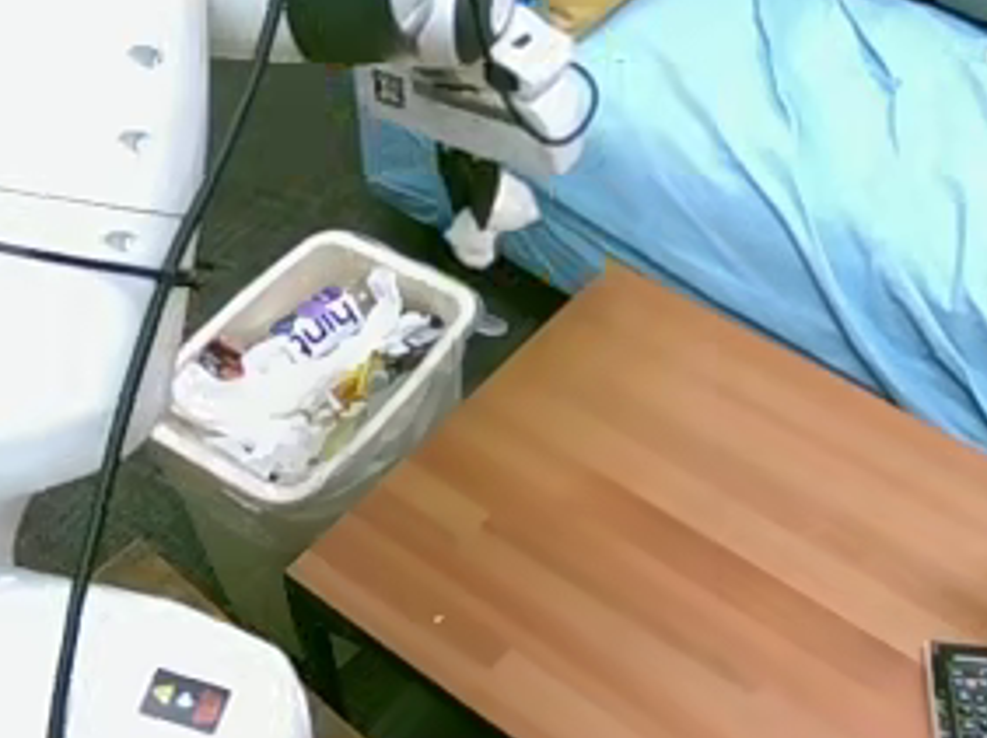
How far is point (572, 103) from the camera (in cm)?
104.0
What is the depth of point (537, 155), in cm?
107.8
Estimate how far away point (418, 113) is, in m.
1.13
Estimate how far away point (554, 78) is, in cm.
101.7
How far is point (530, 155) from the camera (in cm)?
108.3
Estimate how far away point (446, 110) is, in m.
1.11
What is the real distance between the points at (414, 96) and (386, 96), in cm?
3.2
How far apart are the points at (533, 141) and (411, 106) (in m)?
0.12
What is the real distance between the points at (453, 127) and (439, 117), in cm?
1.5
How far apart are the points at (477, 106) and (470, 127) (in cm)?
2.2
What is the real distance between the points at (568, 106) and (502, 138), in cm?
7.5
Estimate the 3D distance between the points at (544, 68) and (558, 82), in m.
0.01
